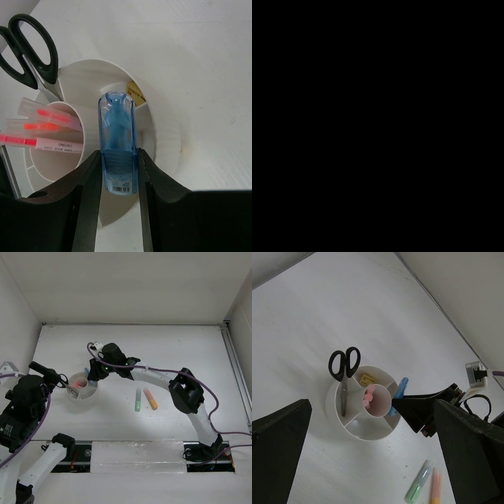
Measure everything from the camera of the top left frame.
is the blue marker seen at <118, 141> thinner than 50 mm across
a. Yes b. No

a. Yes

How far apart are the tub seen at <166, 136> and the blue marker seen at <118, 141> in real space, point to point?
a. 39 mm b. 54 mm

b. 54 mm

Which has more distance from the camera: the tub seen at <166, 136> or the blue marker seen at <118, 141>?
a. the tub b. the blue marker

a. the tub

